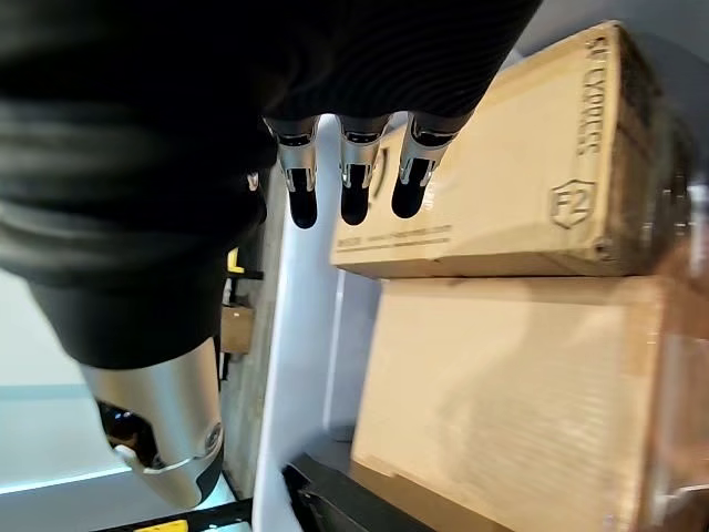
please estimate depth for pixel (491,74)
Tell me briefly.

The camera sees pixel (491,74) at a depth of 7.8 cm.

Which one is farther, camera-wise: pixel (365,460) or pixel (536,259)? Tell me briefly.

Looking at pixel (365,460) and pixel (536,259), the one further back is pixel (365,460).

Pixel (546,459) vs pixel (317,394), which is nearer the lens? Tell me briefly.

Of pixel (546,459) and pixel (317,394), the camera is closer to pixel (546,459).

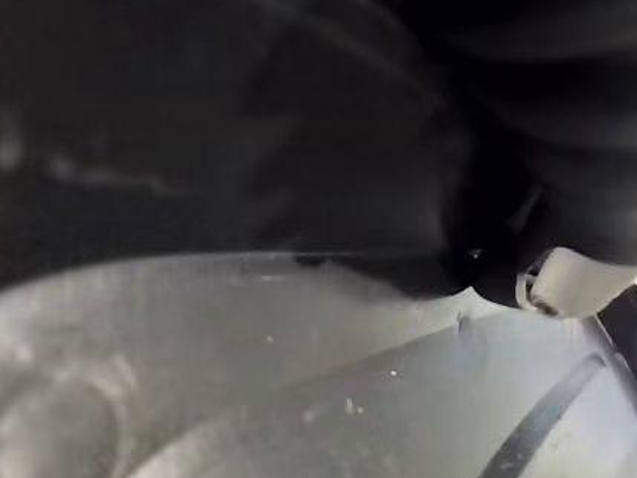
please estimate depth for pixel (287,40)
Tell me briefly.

The camera sees pixel (287,40) at a depth of 6.8 cm.

